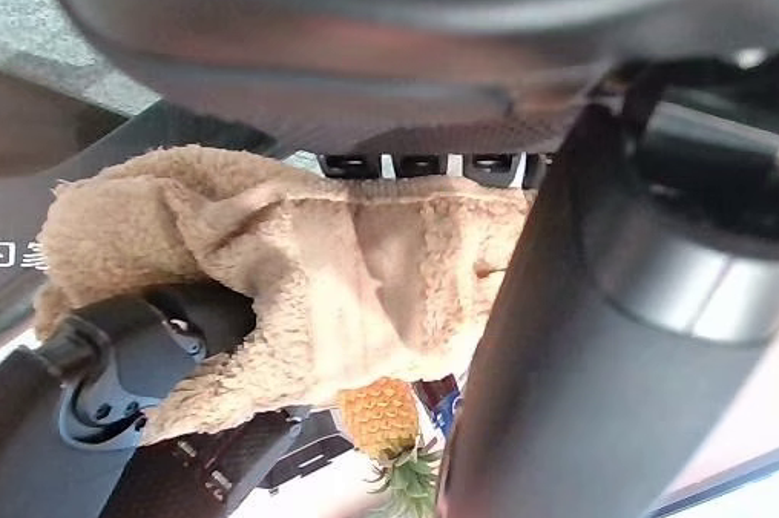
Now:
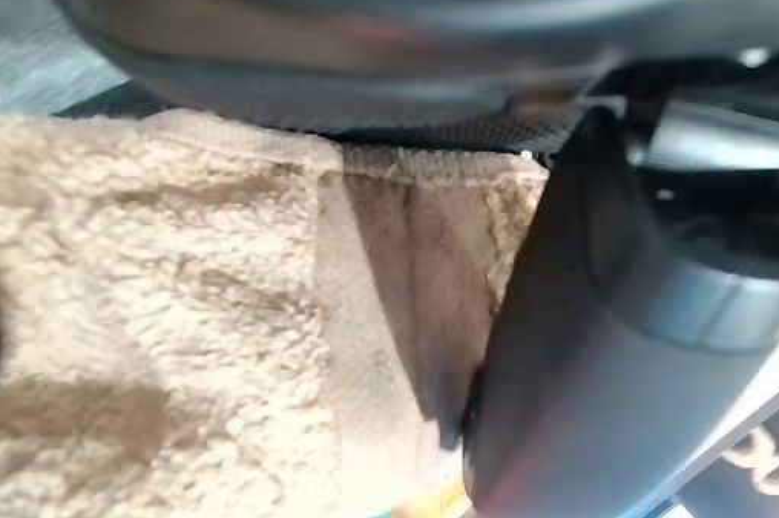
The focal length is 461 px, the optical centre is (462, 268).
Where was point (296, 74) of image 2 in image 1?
on the gripper
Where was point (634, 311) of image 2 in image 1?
on the gripper
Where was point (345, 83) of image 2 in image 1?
on the gripper
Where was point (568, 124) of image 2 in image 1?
on the gripper
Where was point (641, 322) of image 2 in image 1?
on the gripper
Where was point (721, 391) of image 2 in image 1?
on the gripper
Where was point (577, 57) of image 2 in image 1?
on the gripper
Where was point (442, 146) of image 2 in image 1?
on the gripper
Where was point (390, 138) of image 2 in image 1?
on the gripper
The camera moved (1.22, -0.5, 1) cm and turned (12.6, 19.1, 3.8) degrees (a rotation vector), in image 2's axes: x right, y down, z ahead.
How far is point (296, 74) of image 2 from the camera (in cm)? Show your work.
In image 1: it moves with the camera, so can't triangulate
Depth ≈ 5.9 cm
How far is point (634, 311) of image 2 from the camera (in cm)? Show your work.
In image 1: it moves with the camera, so can't triangulate
Depth ≈ 5.8 cm
